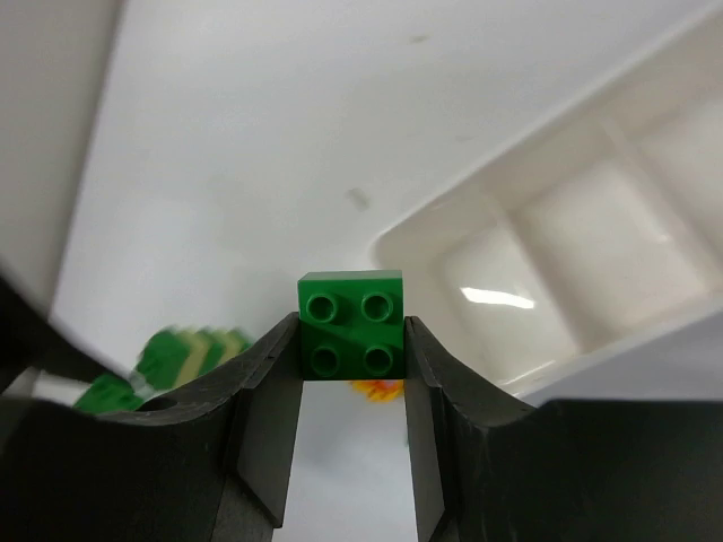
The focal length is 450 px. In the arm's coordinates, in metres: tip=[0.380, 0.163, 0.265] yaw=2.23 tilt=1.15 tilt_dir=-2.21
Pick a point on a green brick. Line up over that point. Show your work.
Green brick: at (350, 309)
Where the gripper would land: (354, 324)
Gap right in the picture ≈ 0.011 m
Gap up in the picture ≈ 0.003 m
Picture right, in the arm's axes = (cos(yaw), sin(yaw)) = (cos(2.23), sin(2.23)) = (-0.612, 0.790)
Picture up, in the arm's axes = (-sin(yaw), cos(yaw)) = (-0.790, -0.612)
Move = gap right × picture right + gap up × picture up = 0.011 × (-0.612, 0.790) + 0.003 × (-0.790, -0.612) = (-0.009, 0.007) m
New position = tip + move = (0.380, 0.163) + (-0.009, 0.007) = (0.371, 0.170) m
Length of the move = √((-0.009)² + 0.007²) = 0.011 m
Lined up already (within 0.02 m)? 0.011 < 0.02, so yes
